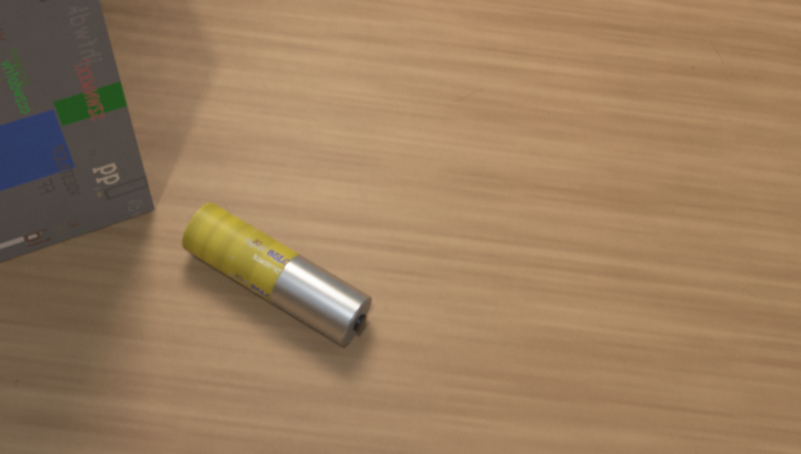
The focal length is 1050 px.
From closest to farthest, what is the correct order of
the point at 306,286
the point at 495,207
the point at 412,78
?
the point at 306,286 < the point at 495,207 < the point at 412,78

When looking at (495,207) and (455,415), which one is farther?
(495,207)

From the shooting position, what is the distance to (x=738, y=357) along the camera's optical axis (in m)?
0.28

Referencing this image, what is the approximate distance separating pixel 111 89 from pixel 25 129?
0.02 m

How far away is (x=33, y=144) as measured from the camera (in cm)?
23.9

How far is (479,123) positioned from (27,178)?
127mm

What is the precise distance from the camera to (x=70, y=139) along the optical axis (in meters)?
0.24

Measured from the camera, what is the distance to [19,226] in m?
0.26

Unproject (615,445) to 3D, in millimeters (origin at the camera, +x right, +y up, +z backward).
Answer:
(54, -54, -261)

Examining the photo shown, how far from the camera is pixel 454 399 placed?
26.4 cm

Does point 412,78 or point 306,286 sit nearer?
point 306,286

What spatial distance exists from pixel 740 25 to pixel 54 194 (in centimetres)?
21.4

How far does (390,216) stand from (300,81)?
5.2 cm

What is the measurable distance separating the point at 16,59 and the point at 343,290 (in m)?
0.09

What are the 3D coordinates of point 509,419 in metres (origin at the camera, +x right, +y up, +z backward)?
(0.027, -0.048, -0.262)

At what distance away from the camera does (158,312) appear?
0.27m

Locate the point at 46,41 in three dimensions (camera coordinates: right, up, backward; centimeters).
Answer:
(-7.2, 3.8, -21.4)

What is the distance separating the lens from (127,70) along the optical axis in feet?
1.01

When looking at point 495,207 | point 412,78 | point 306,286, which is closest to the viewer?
point 306,286

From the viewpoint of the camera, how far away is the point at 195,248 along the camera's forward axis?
10.58 inches

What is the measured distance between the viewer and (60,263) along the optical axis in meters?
0.28

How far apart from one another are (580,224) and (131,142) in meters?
0.12
